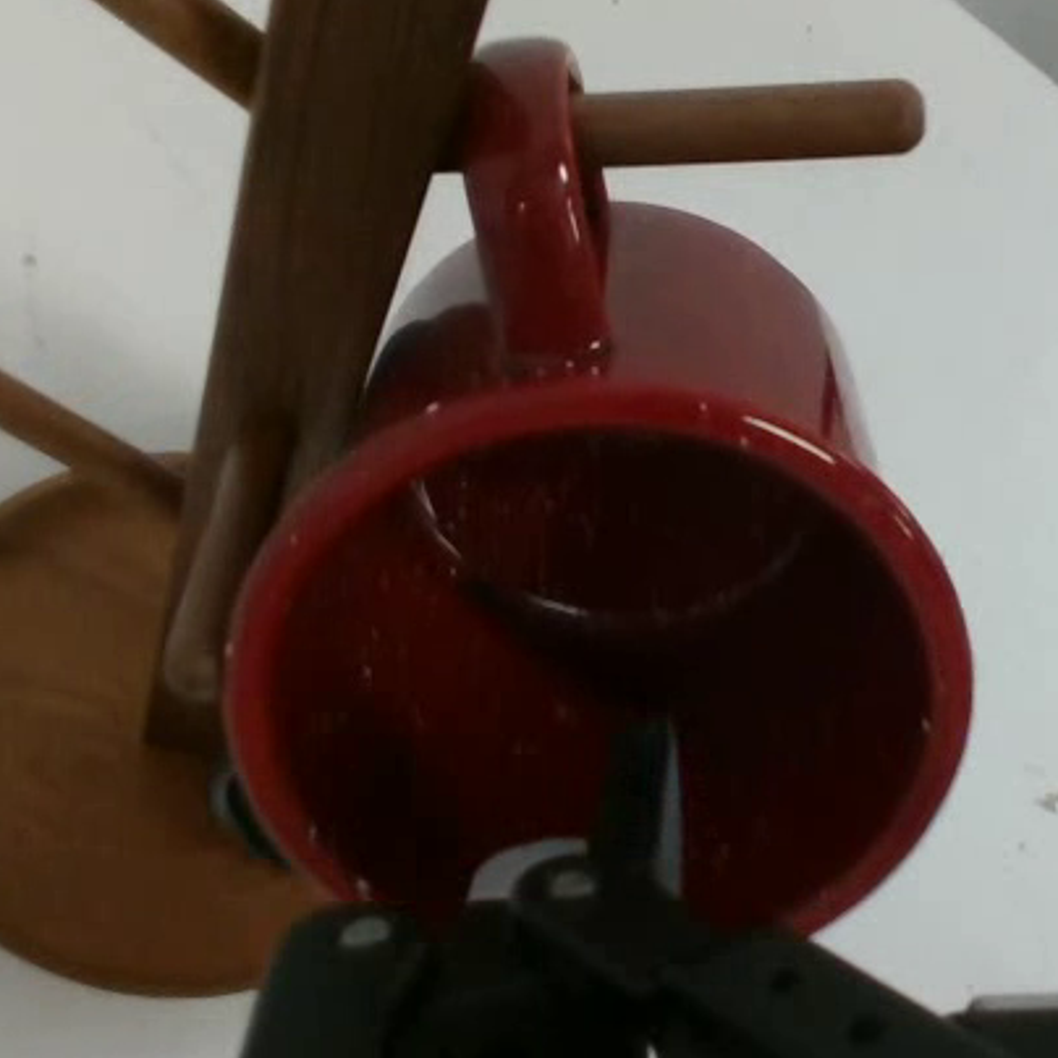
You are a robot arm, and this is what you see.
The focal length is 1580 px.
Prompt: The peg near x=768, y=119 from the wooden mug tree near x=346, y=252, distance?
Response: Roughly 6.2 centimeters in a straight line.

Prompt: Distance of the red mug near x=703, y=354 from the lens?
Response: 20.5 centimeters, roughly.

